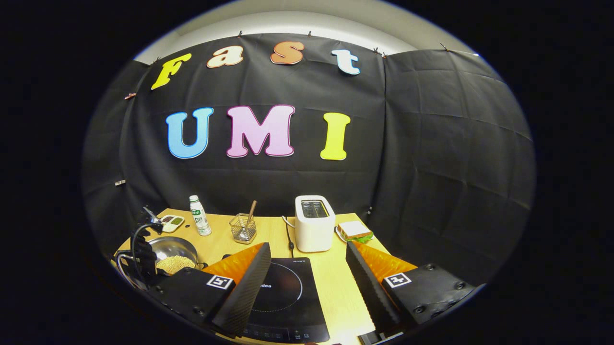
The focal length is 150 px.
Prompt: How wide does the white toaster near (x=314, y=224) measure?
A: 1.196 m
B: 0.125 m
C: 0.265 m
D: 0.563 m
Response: B: 0.125 m

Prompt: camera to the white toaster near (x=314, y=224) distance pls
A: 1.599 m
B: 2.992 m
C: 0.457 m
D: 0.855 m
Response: C: 0.457 m

